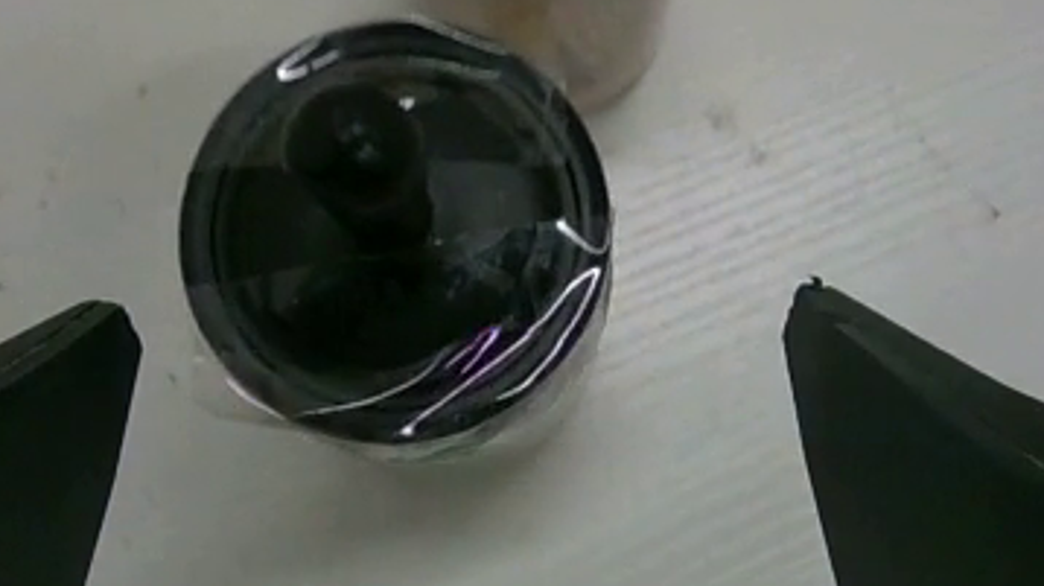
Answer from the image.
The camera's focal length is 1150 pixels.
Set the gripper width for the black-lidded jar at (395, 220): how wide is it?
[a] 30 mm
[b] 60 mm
[b]
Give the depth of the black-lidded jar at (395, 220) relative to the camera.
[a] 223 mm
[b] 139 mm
[b]
